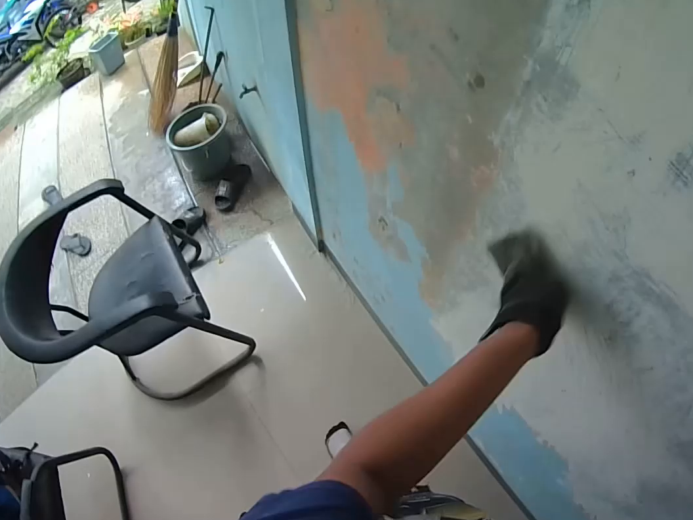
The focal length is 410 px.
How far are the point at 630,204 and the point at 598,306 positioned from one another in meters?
0.162

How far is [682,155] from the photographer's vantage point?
23.7cm

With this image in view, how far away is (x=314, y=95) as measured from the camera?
3.195ft

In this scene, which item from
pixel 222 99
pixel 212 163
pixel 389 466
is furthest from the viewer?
pixel 222 99

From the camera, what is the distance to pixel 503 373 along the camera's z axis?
383mm

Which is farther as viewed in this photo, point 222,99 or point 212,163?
point 222,99

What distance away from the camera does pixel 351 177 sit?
1026mm

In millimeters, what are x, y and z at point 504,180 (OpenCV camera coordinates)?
(199, -105, 482)

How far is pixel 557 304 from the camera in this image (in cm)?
39.6

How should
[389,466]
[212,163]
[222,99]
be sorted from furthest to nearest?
[222,99], [212,163], [389,466]

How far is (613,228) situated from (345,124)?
66.5 centimetres

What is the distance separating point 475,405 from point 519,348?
76mm

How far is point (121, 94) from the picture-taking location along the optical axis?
2491 millimetres

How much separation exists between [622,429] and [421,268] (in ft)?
1.776

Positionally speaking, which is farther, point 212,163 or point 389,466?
point 212,163

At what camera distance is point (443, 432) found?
1.227 feet

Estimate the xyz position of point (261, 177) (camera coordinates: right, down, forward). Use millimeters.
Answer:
(-434, -407, 1954)

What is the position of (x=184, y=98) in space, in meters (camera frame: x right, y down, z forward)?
(-1.094, -1.024, 2.323)

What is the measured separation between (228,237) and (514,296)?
1569 mm

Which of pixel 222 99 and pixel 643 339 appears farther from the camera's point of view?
pixel 222 99

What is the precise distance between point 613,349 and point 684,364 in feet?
0.383

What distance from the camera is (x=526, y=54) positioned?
0.346 meters

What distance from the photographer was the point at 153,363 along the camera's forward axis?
1524mm
